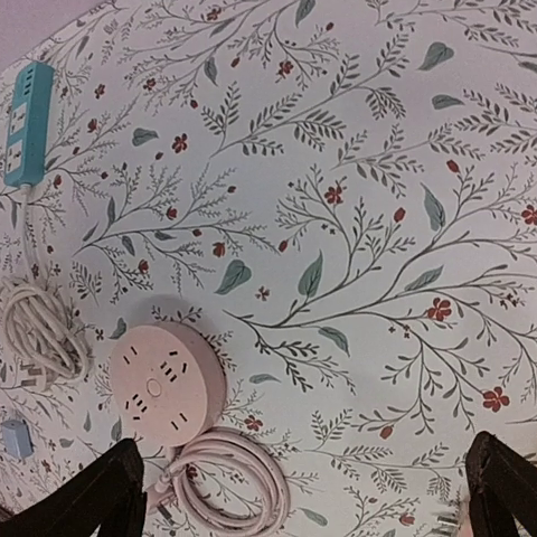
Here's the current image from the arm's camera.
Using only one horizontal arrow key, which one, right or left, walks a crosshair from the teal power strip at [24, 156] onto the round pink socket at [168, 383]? Right.
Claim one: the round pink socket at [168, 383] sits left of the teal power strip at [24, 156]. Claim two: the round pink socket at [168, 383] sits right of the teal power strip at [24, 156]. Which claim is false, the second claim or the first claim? The first claim.
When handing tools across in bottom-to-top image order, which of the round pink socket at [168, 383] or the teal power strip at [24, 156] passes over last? The teal power strip.
